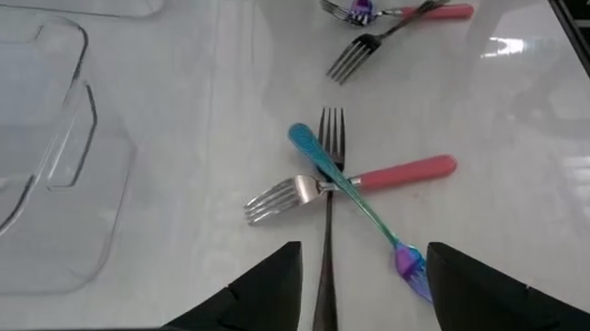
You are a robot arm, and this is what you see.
- If the teal handle seen at column 302, row 138 were shoved sideways into the iridescent blue fork seen at column 409, row 259, which side of the teal handle seen at column 302, row 138 would take the hit, right or left, as the camera sees it?
- right
- In 'from the camera, the iridescent blue fork seen at column 409, row 259 is on the ___ of the teal handle seen at column 302, row 138', which option is incorrect, right or left?
- left
- Which of the dark grey handle seen at column 325, row 327 or the iridescent blue fork seen at column 409, row 259 would a wiper moving upward from the image's bottom border reach sooner?
- the dark grey handle
- Ranking the objects by how close they appear to the image's bottom edge, closest first, does the iridescent blue fork seen at column 409, row 259 rank above the dark grey handle seen at column 325, row 327?
- no
